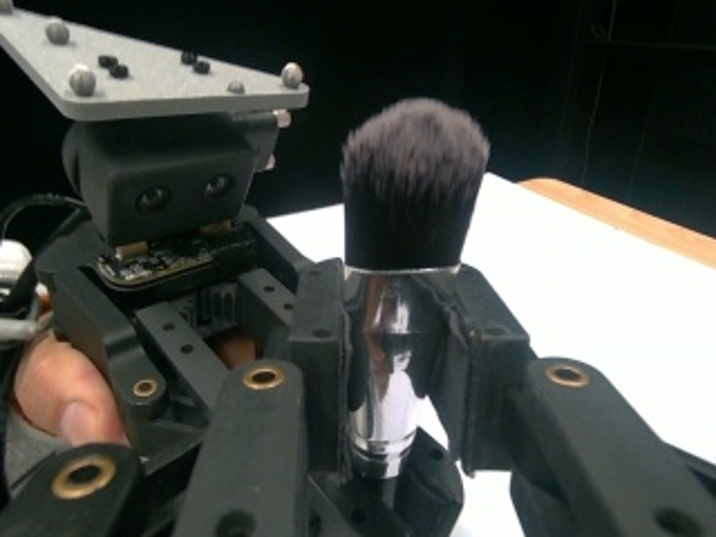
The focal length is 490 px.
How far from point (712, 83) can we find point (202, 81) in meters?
1.526

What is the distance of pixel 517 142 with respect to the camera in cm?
150.9

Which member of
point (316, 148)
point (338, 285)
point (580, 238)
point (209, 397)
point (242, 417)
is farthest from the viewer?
point (316, 148)

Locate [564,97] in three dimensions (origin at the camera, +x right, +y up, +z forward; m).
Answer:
(0.582, 0.483, 1.380)

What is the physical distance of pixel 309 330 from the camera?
3.04 inches

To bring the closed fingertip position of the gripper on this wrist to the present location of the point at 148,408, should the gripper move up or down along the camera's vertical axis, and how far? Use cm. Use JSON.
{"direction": "down", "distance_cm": 2.5}

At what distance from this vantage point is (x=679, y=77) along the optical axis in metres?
1.278

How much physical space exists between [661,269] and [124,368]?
0.434 m

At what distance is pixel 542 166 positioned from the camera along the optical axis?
5.018 feet

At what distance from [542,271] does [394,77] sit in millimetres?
960

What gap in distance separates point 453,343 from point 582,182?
5.195 feet

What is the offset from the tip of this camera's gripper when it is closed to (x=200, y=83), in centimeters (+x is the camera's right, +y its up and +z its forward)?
(-5.0, 5.7, 2.0)

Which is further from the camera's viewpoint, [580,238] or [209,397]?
[580,238]

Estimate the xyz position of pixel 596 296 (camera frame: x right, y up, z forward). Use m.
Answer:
(0.186, -0.022, 0.384)

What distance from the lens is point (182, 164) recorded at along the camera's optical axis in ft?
0.450

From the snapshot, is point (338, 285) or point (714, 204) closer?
point (338, 285)

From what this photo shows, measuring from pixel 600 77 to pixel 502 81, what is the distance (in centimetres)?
26.1

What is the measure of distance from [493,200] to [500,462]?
0.508 m

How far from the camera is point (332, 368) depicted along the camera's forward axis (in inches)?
2.97

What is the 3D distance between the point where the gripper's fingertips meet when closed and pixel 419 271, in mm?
31

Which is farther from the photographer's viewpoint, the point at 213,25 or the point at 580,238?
the point at 213,25

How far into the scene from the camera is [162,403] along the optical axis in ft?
0.366

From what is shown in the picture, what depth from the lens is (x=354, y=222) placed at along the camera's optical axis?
3.19 inches

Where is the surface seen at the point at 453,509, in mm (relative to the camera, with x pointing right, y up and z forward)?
(21, -53, 108)

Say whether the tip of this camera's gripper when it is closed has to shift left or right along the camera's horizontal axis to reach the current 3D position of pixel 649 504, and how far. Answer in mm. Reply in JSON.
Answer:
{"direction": "right", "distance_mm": 23}

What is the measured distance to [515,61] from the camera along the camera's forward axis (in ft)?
4.567

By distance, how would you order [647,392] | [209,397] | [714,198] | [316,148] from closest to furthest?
1. [209,397]
2. [647,392]
3. [316,148]
4. [714,198]
